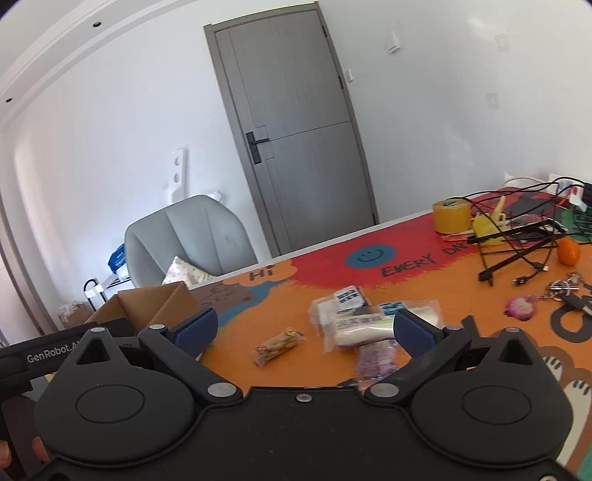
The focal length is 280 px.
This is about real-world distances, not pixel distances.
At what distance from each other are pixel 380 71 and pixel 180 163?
1.380 metres

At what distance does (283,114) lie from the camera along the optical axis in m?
1.744

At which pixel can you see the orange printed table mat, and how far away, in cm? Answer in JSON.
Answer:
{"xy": [463, 296], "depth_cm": 30.7}

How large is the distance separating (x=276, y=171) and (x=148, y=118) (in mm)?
1036

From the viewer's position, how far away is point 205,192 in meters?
1.829

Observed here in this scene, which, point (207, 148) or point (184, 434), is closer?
point (184, 434)

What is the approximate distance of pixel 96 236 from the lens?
5.832ft

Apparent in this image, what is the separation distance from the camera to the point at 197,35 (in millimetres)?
1448

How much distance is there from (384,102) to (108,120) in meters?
1.911

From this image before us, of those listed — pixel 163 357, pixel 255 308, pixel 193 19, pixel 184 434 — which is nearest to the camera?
pixel 184 434

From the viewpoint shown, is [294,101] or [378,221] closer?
[294,101]

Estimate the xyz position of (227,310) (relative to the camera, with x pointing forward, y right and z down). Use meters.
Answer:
(0.443, -0.129, 0.112)

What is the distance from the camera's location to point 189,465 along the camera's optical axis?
3.3 cm

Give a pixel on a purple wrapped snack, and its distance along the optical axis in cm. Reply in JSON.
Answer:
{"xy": [376, 357], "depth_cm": 23.5}

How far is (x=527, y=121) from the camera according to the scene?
0.506 meters

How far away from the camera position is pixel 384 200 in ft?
5.979

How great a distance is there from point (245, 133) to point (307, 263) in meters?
1.504

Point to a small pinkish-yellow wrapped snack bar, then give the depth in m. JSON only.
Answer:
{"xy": [278, 345], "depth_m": 0.308}

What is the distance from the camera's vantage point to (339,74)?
66.92 inches

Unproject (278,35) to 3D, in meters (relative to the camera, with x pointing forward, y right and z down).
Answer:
(1.546, -0.184, -1.474)
